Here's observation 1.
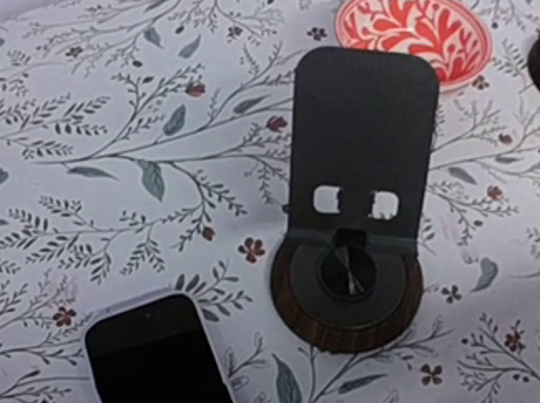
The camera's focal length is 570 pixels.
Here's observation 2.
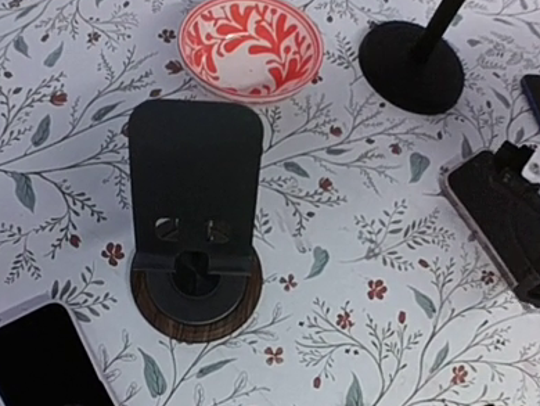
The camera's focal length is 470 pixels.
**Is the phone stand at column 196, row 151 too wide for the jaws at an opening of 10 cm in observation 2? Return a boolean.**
False

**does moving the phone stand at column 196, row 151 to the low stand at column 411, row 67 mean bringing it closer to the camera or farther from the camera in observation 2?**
Farther.

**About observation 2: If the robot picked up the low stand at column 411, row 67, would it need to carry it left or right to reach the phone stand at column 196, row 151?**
Left.

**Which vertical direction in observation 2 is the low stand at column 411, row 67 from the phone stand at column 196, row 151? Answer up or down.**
Up.

